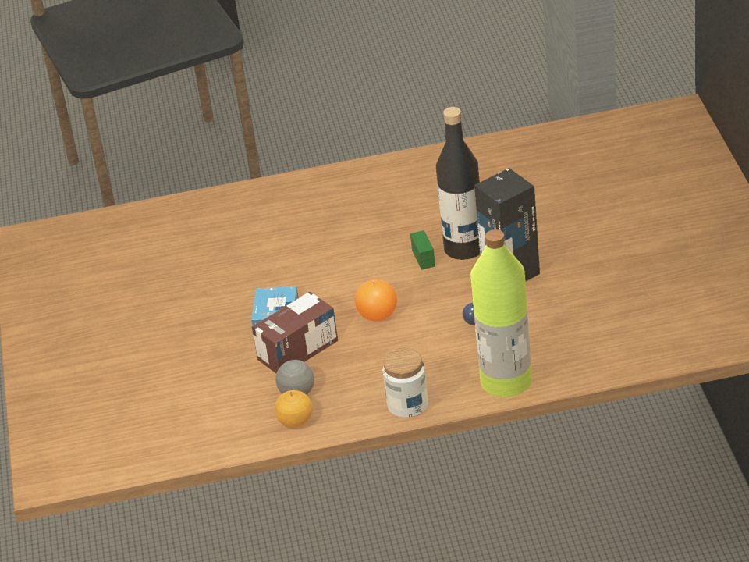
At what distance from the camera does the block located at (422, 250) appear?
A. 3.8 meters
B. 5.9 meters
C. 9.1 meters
A. 3.8 meters

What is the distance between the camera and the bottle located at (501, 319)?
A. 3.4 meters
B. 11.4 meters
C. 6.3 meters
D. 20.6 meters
A. 3.4 meters

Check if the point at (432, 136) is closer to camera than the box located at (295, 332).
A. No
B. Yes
A. No

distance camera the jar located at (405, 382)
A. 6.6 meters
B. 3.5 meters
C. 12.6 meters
B. 3.5 meters

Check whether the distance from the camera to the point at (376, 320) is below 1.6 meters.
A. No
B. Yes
A. No

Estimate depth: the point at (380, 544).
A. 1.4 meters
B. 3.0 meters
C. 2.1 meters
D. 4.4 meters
D. 4.4 meters

